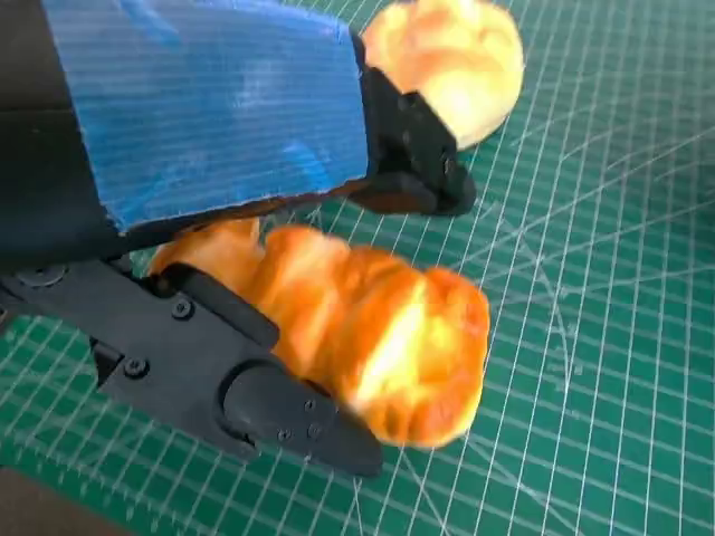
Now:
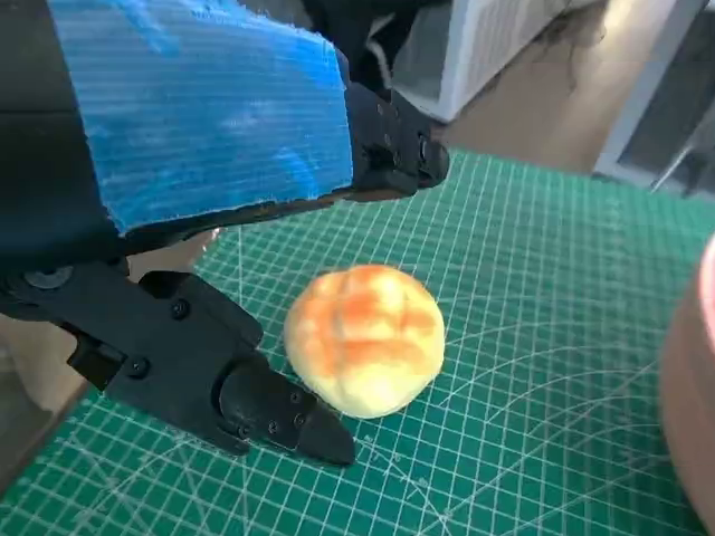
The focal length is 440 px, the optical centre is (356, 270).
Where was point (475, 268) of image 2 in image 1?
[548, 22]
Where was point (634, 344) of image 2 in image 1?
out of view
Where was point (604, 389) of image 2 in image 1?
[699, 130]
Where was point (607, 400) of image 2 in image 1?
[701, 140]
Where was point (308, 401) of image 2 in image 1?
on the gripper
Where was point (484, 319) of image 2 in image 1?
[559, 71]
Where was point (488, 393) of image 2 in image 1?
[564, 137]
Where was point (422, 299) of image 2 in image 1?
[498, 15]
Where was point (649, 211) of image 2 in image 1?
out of view
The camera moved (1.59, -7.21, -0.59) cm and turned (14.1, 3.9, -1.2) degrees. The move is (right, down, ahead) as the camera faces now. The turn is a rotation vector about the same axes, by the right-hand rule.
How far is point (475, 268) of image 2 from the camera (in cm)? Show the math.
Same point in image 1: (548, 22)
Lens distortion: small
With the camera's turn undone = (548, 22) rotated by (-14.1, -3.9, 1.2) degrees = (501, 157)
Parallax in y = 157 - 268 = -111 px
Pixels from centre = 157 - 270 = -113 px
Depth = (focal length · move down - pixels from centre · move ahead) / parallax = (440 · (-7.21) - (-113) · (-0.59)) / (-111) = (-3172.4 - 66.67) / (-111) = -3239.07 / (-111) = 29.2 cm
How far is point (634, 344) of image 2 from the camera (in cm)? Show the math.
Same point in image 1: out of view, so can't triangulate
Depth ≈ 24.9 cm
